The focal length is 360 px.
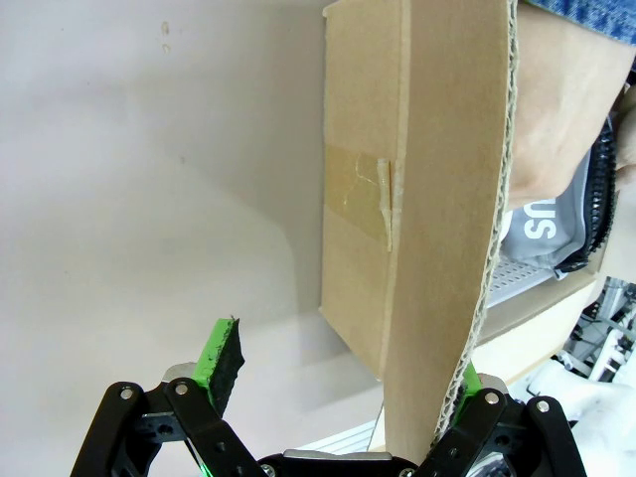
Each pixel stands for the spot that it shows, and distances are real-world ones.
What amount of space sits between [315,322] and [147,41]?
265mm

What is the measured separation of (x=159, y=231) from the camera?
236mm

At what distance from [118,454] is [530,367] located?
45.1 centimetres

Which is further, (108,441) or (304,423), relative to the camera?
(304,423)

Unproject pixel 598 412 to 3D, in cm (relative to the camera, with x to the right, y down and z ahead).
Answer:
(54.0, 32.6, 48.6)

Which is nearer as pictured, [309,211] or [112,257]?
[112,257]

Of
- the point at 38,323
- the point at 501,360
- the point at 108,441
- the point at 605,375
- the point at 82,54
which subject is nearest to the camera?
the point at 108,441

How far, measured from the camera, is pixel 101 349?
0.799 ft

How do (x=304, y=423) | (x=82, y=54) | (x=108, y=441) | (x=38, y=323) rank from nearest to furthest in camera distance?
(x=108, y=441), (x=82, y=54), (x=38, y=323), (x=304, y=423)

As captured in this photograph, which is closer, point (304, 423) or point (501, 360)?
point (501, 360)

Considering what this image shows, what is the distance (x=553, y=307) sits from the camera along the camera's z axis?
12.35 inches

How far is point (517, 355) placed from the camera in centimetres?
32.4

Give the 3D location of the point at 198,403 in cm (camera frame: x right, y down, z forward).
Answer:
(-3.2, 4.3, 8.7)

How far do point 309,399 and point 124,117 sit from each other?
315mm

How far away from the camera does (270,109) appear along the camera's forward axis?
23.9 centimetres

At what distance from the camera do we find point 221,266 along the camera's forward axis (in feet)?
0.870

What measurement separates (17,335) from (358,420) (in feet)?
1.250

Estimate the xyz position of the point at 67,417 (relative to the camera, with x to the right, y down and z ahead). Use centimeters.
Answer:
(-23.0, 16.0, 24.5)

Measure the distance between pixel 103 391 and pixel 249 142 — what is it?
0.241 metres

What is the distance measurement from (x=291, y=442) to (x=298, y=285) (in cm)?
20.8

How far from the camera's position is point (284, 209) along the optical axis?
0.887ft

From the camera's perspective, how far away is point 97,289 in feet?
0.749

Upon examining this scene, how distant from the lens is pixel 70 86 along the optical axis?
0.175 metres
